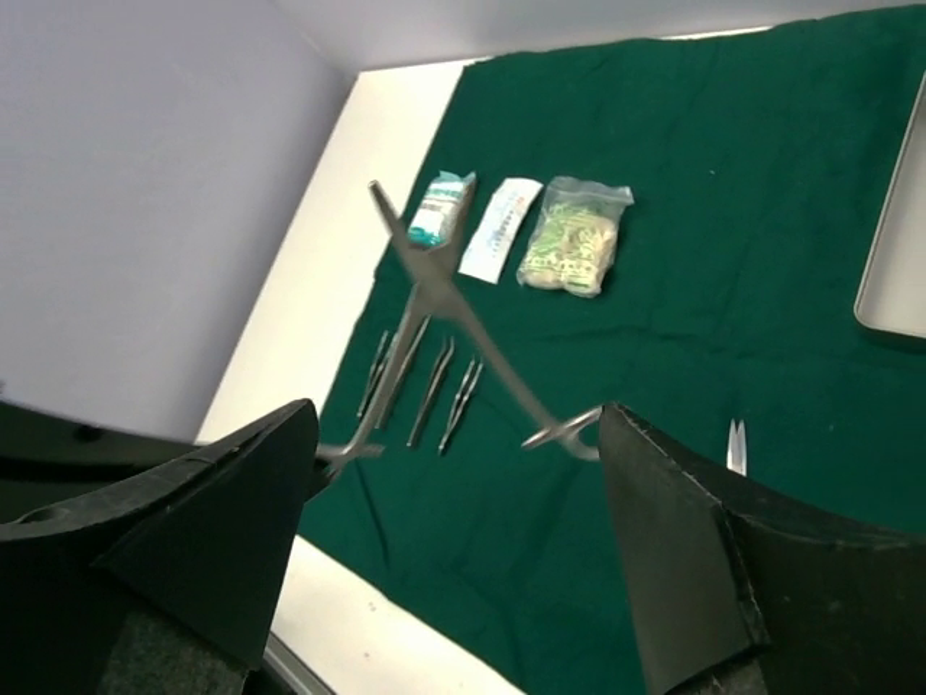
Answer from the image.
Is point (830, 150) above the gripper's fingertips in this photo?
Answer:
Yes
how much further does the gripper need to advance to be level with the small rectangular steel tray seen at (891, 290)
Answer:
19.2 cm
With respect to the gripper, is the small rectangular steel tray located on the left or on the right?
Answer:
Right
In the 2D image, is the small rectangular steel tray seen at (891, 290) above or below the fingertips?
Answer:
Above
